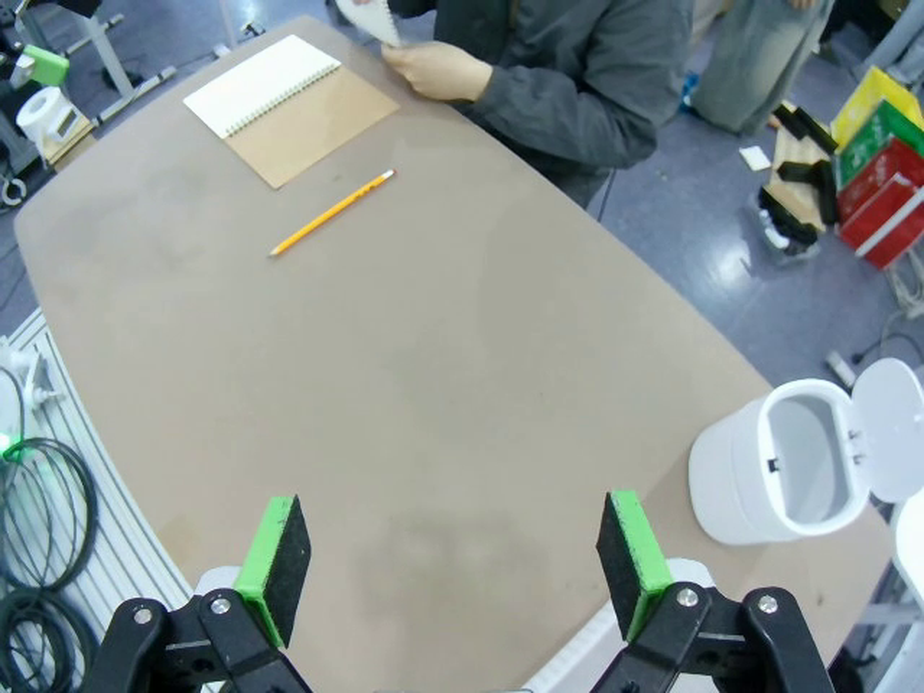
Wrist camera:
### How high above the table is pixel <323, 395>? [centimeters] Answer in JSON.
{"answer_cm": 0.0}

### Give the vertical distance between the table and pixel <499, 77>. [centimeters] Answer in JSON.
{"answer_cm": 6.9}

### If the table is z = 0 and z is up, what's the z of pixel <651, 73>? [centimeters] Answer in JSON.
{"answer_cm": 11.8}

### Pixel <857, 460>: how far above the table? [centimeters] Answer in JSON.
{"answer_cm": 13.1}

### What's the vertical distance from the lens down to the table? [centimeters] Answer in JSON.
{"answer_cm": 49.1}

